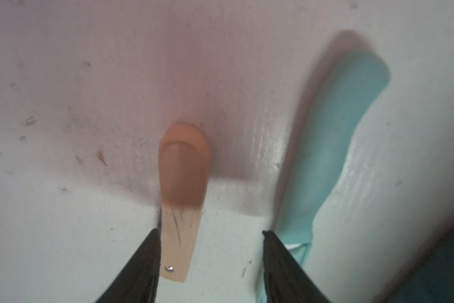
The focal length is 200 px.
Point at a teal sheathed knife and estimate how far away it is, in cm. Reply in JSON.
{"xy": [357, 80], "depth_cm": 6.8}
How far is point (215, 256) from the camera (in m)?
0.123
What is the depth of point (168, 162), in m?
0.080
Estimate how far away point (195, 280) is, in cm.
13.7
